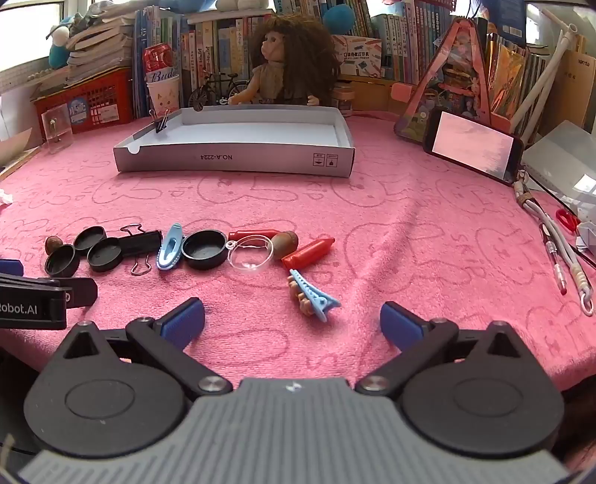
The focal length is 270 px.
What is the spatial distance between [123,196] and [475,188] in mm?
437

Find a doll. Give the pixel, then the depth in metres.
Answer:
[287, 63], 0.462 metres

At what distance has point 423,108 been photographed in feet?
1.335

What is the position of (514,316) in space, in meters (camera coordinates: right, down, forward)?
(0.162, 0.058, 0.151)

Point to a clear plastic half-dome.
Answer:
[250, 254]

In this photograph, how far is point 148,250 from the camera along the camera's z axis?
191 millimetres

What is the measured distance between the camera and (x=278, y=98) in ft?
1.678

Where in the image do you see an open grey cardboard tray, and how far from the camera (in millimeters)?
[238,158], 299 millimeters

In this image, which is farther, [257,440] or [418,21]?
[418,21]

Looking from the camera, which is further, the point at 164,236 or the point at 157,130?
the point at 157,130

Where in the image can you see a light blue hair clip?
(312,296)

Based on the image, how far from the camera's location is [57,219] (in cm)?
22.8

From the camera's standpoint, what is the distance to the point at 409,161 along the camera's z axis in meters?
0.364

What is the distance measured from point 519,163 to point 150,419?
49.6cm

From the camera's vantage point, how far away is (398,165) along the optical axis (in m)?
0.349

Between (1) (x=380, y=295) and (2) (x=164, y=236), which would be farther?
(2) (x=164, y=236)

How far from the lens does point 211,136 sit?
0.420 meters

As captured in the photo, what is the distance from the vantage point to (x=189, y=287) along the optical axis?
0.566ft

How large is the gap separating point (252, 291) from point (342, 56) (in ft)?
1.904

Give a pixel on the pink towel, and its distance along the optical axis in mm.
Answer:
(409, 261), 200 mm

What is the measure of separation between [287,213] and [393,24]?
571 mm

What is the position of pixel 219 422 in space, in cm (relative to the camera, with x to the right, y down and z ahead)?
(-1.4, 3.6, 4.3)
